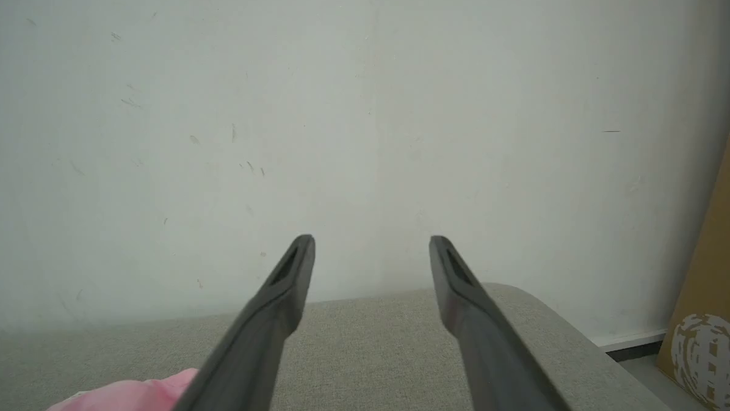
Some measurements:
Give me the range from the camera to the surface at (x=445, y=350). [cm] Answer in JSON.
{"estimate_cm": 34.8}

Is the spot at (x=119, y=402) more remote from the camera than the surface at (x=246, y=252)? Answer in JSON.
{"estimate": false}

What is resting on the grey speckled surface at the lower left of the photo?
A soft-looking pink item is on the grey surface.

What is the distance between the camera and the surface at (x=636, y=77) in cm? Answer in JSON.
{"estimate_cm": 52.6}

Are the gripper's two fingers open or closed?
The gripper is open.

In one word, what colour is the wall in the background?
White

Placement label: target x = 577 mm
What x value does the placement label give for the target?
The label gives a target x of 577 mm.

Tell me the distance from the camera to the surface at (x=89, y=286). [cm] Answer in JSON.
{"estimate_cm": 55.4}

